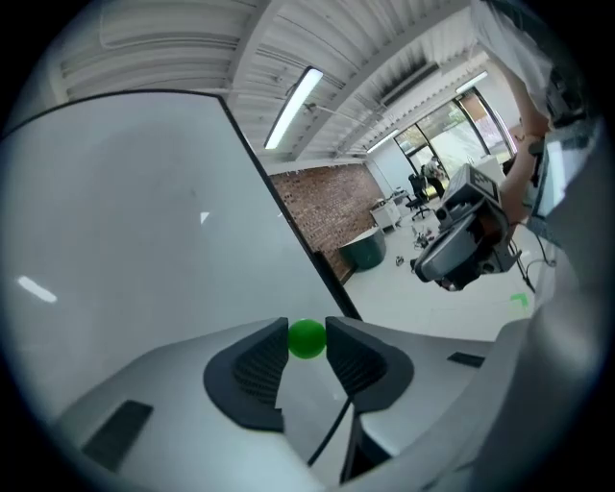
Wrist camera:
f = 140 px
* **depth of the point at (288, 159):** 299.0 centimetres
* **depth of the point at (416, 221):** 301.5 centimetres
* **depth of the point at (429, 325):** 110.9 centimetres
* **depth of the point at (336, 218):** 313.0 centimetres
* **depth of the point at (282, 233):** 32.0 centimetres
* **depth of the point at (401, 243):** 271.5 centimetres
